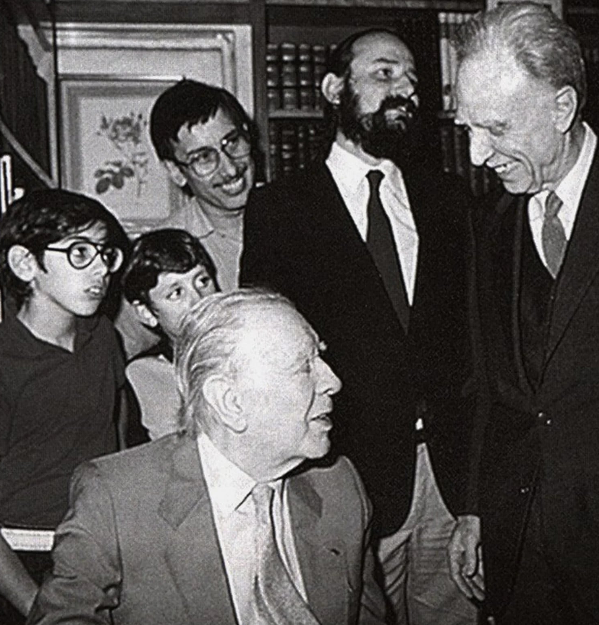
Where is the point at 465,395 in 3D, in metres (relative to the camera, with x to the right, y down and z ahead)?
(0.32, 0.16, 2.00)

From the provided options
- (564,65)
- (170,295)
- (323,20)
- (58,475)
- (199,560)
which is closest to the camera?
(199,560)

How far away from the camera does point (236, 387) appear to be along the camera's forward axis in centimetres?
148

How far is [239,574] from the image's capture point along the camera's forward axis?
1448 mm

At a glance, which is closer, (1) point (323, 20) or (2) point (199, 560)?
(2) point (199, 560)

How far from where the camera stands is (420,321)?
2.24 metres

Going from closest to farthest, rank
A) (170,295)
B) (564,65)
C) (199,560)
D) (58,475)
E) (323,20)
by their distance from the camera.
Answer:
(199,560), (564,65), (58,475), (170,295), (323,20)

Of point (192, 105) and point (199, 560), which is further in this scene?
point (192, 105)

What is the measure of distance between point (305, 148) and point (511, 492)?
1.96m

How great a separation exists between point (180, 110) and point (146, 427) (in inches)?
32.9

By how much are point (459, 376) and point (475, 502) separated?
0.32 meters

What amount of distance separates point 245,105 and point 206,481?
8.16 ft

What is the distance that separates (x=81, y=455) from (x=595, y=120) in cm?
188

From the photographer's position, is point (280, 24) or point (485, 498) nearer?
point (485, 498)

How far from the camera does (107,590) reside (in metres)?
1.34

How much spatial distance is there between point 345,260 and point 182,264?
0.47m

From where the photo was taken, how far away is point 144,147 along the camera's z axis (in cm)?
379

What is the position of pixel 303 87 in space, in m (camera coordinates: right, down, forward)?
(0.01, -0.77, 3.55)

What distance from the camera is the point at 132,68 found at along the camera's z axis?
3785 millimetres

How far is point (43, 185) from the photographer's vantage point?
10.8 feet

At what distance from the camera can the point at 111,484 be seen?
4.54 feet

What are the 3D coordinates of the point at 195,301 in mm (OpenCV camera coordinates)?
(-253, -27, 2514)

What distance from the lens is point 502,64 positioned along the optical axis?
1.76m
